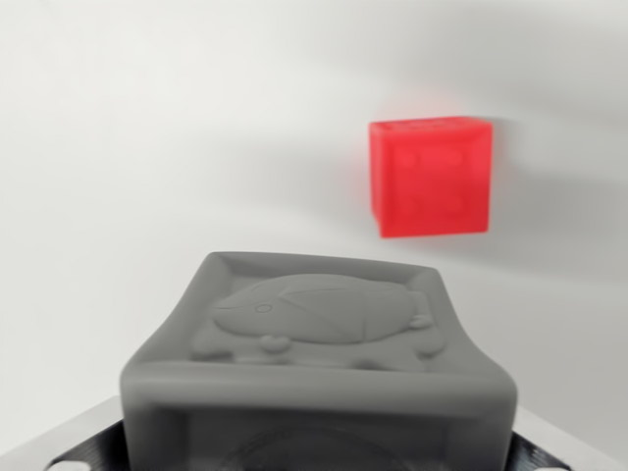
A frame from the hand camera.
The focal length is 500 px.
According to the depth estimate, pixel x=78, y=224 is 12 inches from the camera.
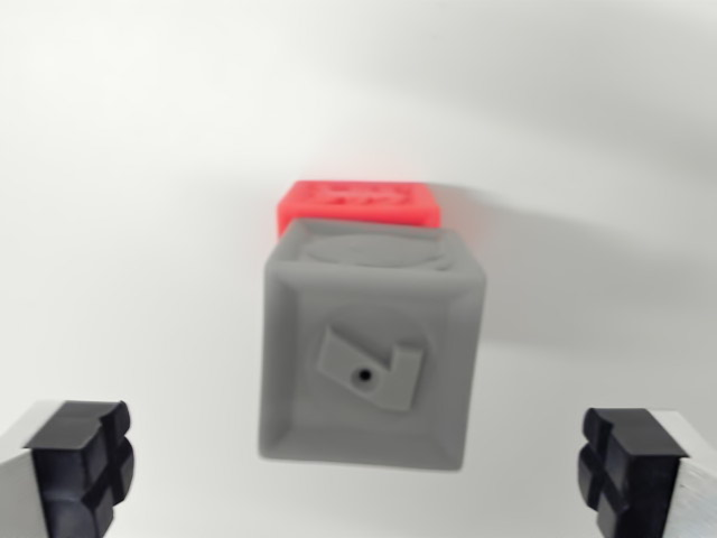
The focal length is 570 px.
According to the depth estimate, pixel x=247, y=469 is 11 inches from the camera.
